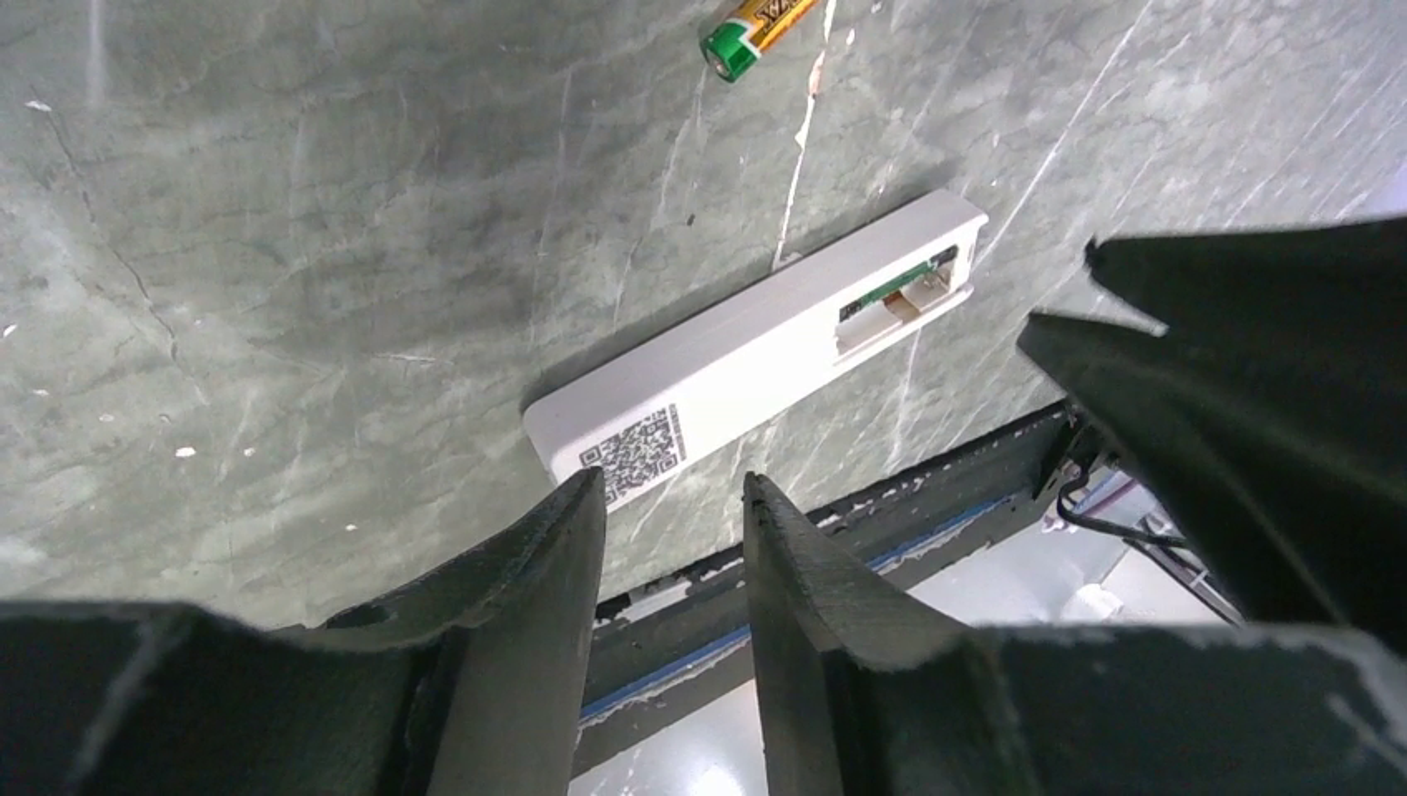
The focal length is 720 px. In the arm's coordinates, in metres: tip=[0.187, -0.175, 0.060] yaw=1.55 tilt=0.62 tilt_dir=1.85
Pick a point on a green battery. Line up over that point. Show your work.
Green battery: at (720, 45)
Spot straight below the gripper: (558, 354)
Offset right in the image ≈ 0.041 m
Offset up in the image ≈ 0.071 m
Image right, in the arm's axes = (cos(yaw), sin(yaw)) = (cos(1.55), sin(1.55)) = (0.021, 1.000)
Image up, in the arm's axes = (-sin(yaw), cos(yaw)) = (-1.000, 0.021)
Move = offset right × image right + offset up × image up = 0.041 × (0.021, 1.000) + 0.071 × (-1.000, 0.021) = (-0.070, 0.042) m
Goal = tip + move = (0.187, -0.175) + (-0.070, 0.042) = (0.117, -0.133) m
Distance to move = √((-0.070)² + 0.042²) = 0.082 m
Already lined up (within 0.02 m)? 0.082 ≥ 0.02, so no
